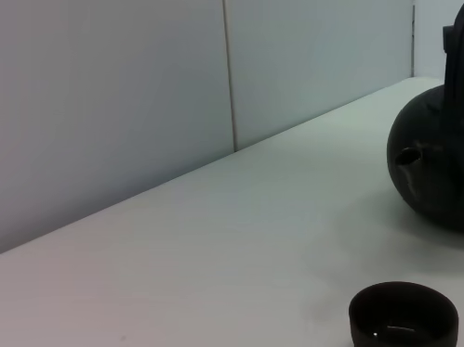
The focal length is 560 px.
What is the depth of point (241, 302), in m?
0.34
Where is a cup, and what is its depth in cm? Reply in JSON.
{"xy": [391, 314], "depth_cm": 29.1}
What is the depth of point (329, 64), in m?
0.70
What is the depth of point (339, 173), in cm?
52.3
